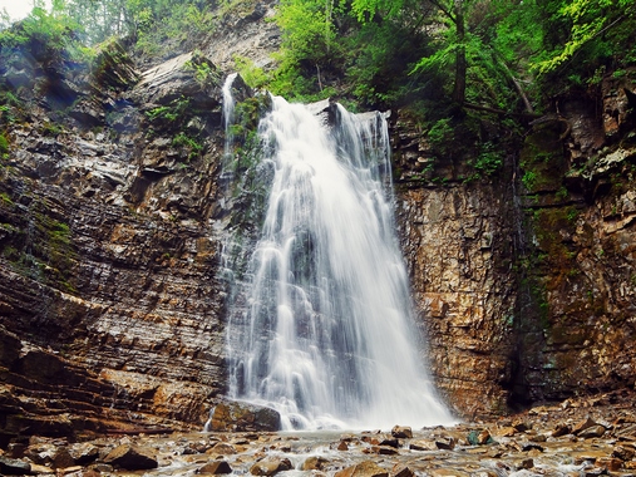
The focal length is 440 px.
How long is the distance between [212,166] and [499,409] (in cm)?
1062

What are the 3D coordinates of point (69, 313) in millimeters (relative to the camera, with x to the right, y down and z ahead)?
(-5069, 1525, 9091)

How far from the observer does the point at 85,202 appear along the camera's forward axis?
1124cm

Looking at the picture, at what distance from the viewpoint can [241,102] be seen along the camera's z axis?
15254mm

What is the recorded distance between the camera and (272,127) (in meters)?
15.1

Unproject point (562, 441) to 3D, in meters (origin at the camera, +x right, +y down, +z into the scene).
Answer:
(3.20, 2.65, 5.60)

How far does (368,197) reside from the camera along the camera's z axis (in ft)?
46.8

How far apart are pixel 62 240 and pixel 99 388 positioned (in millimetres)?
3783

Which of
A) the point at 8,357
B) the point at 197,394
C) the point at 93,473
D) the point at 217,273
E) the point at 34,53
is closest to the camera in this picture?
the point at 93,473

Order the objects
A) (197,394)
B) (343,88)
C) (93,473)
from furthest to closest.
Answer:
(343,88), (197,394), (93,473)

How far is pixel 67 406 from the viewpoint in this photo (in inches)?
297

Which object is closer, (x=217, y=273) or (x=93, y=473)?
(x=93, y=473)

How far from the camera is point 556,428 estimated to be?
6.26m

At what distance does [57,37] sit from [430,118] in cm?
1260

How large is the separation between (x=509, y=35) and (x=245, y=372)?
539 inches

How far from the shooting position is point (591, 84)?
12.0 m

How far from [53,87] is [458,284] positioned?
45.9ft

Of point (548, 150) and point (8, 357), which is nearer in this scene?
point (8, 357)

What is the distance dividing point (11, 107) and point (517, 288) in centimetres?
1550

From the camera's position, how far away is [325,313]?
11.8 metres

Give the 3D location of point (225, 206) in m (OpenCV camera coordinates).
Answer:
(-2.74, -0.95, 13.01)

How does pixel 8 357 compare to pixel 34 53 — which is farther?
pixel 34 53

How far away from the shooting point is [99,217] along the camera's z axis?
11.1 meters
